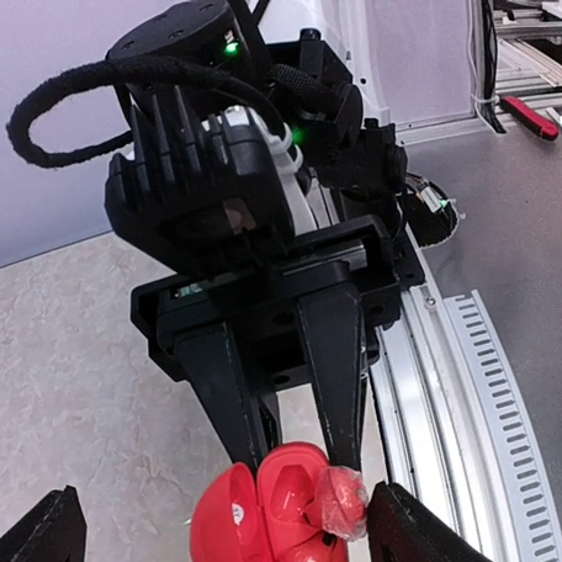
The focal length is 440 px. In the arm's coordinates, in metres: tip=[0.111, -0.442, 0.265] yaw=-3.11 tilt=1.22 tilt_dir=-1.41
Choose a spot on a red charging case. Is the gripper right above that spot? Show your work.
Red charging case: pixel (248, 523)
Going straight down, the gripper lands at: (229, 516)
Offset right in the picture ≈ 0.004 m
Offset up in the picture ≈ 0.000 m
Picture right, in the arm's axes = (cos(yaw), sin(yaw)) = (cos(-3.11), sin(-3.11)) = (-1.000, -0.032)
Picture up, in the arm's axes = (-sin(yaw), cos(yaw)) = (0.032, -1.000)
Move = offset right × picture right + offset up × picture up = 0.004 × (-1.000, -0.032) + 0.000 × (0.032, -1.000) = (-0.004, 0.000) m
Goal = tip + move = (0.111, -0.442) + (-0.004, 0.000) = (0.107, -0.442) m
Distance to move = √((-0.004)² + 0.000²) = 0.004 m
Lined up (within 0.02 m)? 0.004 < 0.02, so yes
